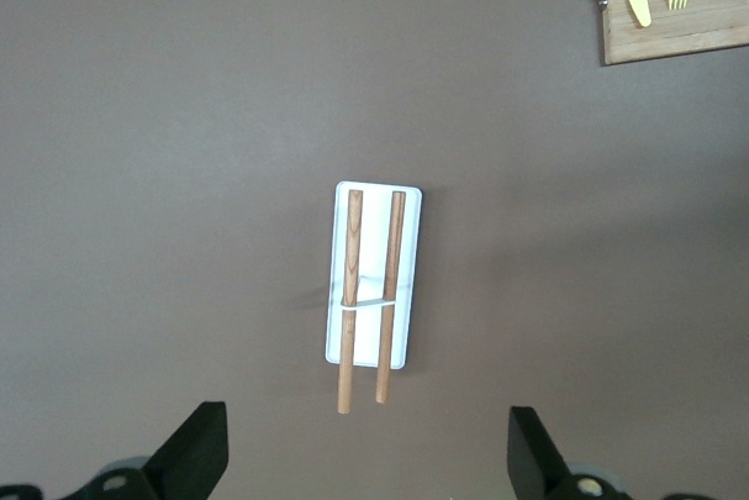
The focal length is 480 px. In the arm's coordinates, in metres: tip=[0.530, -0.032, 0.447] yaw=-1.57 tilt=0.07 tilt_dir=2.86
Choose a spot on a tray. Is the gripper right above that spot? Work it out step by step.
Tray: at (373, 247)
Spot straight below the gripper: (395, 258)
Offset right in the image ≈ -0.029 m
Offset up in the image ≈ 0.002 m
Image right, in the arm's axes = (cos(yaw), sin(yaw)) = (cos(-1.57), sin(-1.57)) = (0.001, -1.000)
Image up, in the arm's axes = (-sin(yaw), cos(yaw)) = (1.000, 0.001)
Move = offset right × image right + offset up × image up = -0.029 × (0.001, -1.000) + 0.002 × (1.000, 0.001) = (0.002, 0.029) m
Target = tip + move = (0.530, -0.032) + (0.002, 0.029) = (0.532, -0.003) m
Distance to move = √(0.002² + 0.029²) = 0.029 m
Lined up (within 0.02 m)? 0.029 ≥ 0.02, so no
